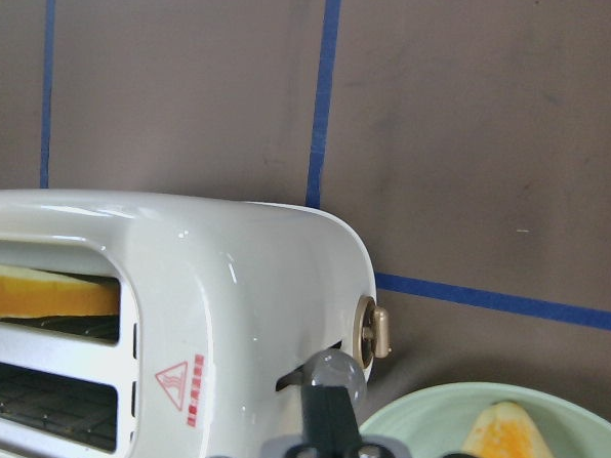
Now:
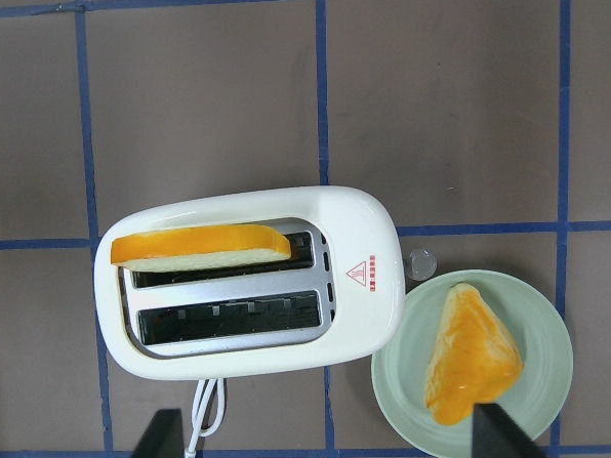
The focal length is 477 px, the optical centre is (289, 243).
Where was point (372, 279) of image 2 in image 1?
[193, 401]
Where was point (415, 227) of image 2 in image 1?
[448, 287]
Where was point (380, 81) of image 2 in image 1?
[425, 31]
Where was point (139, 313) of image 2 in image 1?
out of view
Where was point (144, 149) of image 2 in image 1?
[100, 113]
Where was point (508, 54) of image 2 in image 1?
out of view
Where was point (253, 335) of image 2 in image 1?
[27, 430]
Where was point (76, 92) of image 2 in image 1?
[42, 36]
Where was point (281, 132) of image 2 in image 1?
[263, 105]
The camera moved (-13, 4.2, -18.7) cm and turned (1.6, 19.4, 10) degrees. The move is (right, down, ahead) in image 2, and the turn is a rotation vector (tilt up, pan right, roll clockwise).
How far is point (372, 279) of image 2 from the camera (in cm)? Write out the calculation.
In image 1: (193, 401)
Lens distortion: small
Corrected for the turn = (193, 401) rotated by (-1.6, -19.4, -10) degrees = (40, 469)
Parallax in x = 40 - 372 = -332 px
Pixels from centre = 40 - 289 = -249 px
Depth = (focal length * move right - pixels from centre * move ahead) / parallax = (477 * (-13) - (-249) * (-18.7)) / (-332) = (-6201 - 4656.3) / (-332) = -10857.3 / (-332) = 32.7 cm
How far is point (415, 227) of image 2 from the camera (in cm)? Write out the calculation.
In image 1: (448, 287)
Lens distortion: small
Corrected for the turn = (448, 287) rotated by (-1.6, -19.4, -10) degrees = (288, 285)
Parallax in x = 288 - 415 = -127 px
Pixels from centre = 288 - 289 = -1 px
Depth = (focal length * move right - pixels from centre * move ahead) / parallax = (477 * (-13) - (-1) * (-18.7)) / (-127) = (-6201 - 18.7) / (-127) = -6219.7 / (-127) = 49.0 cm
